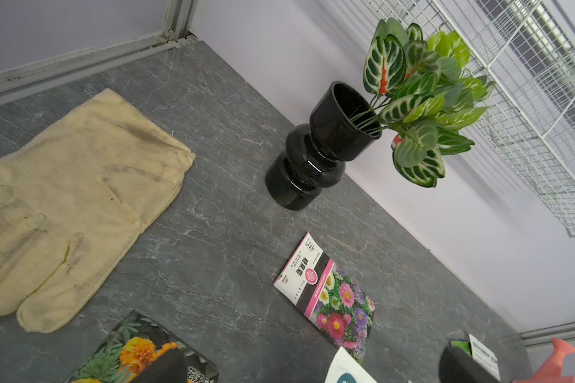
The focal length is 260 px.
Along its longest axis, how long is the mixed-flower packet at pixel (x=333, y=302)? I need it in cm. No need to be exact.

17 cm

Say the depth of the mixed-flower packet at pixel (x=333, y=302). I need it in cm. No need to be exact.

41 cm

